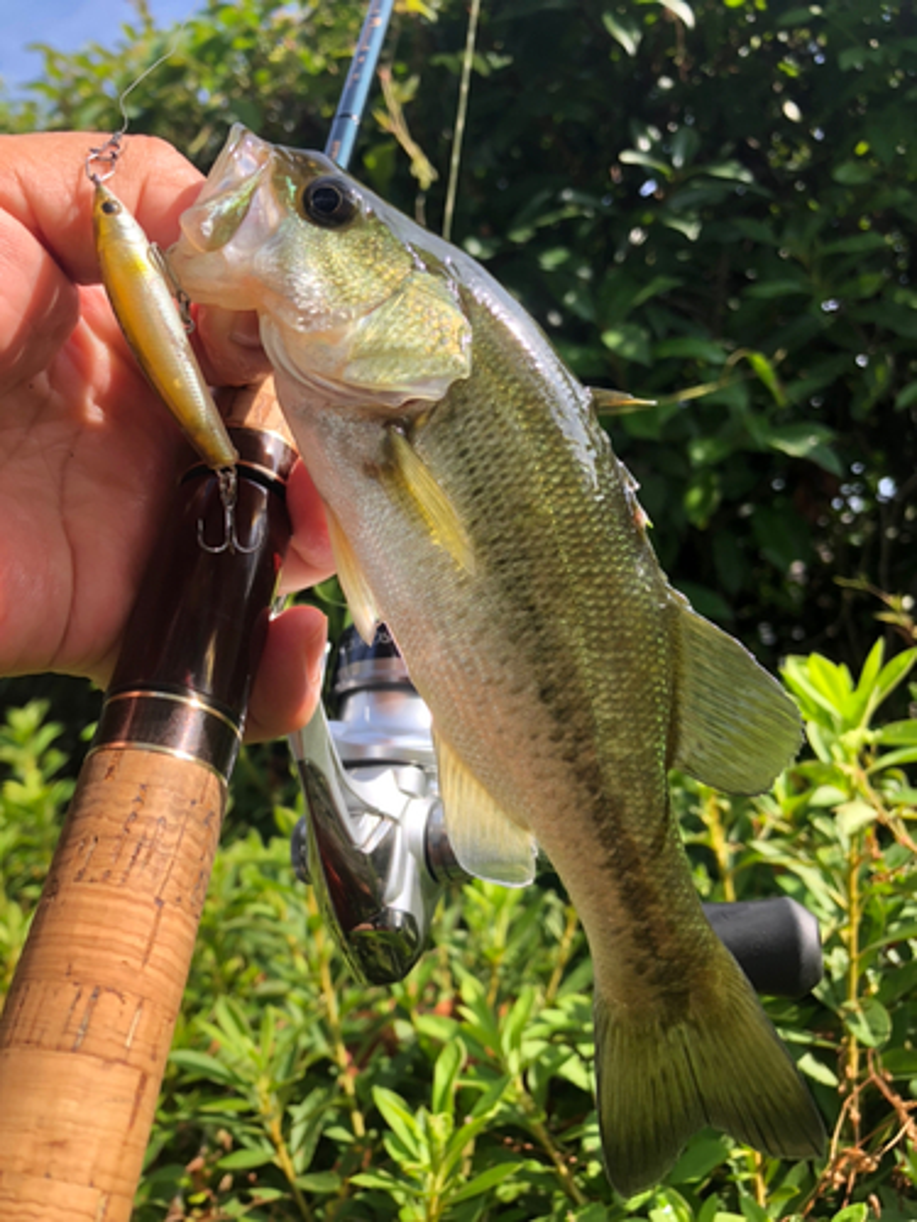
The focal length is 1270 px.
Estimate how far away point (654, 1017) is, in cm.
20.4
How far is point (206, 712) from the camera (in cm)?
19.3
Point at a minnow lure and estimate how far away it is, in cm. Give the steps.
Pixel: (157, 326)
Endpoints: (94, 177), (218, 470)
Size in the image = √((218 - 94)² + (470 - 177)²) = 318 px
True size ≈ 4.8 cm
Depth = focal length × true size / size in the image = 1270 × 4.8 / 318 = 19.2 cm
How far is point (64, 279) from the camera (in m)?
0.23
